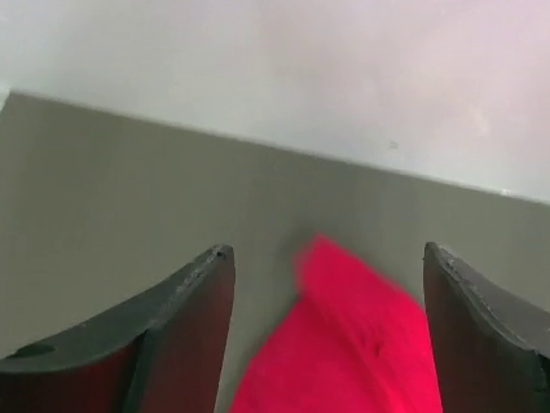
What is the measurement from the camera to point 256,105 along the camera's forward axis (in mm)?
326

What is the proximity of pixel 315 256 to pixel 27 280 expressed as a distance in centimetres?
19.3

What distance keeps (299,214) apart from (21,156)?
0.684 feet

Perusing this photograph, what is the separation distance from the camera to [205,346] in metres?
0.118

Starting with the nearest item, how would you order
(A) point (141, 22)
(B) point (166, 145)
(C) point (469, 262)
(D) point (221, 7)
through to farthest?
(D) point (221, 7)
(A) point (141, 22)
(C) point (469, 262)
(B) point (166, 145)

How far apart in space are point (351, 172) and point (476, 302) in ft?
0.904

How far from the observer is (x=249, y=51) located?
272mm

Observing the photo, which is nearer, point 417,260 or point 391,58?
point 391,58

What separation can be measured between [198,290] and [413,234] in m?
0.263

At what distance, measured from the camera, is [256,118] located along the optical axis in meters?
0.344

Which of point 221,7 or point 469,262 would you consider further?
point 469,262

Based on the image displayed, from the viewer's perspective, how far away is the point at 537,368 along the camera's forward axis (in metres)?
0.064

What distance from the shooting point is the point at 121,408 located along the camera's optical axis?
0.074 m

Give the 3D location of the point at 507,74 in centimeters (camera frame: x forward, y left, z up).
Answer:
(23.3, -11.3, 6.4)

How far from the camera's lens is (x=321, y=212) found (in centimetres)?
35.7

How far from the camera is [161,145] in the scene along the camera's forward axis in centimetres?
38.2

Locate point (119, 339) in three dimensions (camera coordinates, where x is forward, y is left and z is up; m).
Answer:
(0.082, 0.024, -0.021)

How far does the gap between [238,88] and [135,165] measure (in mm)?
111

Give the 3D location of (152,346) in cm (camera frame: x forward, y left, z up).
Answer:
(8.5, 2.0, -2.3)

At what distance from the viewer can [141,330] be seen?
87 mm

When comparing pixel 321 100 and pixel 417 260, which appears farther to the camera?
pixel 417 260

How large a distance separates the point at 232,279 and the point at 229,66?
0.573 ft

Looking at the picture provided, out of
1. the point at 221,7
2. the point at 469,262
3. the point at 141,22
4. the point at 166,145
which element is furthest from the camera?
the point at 166,145
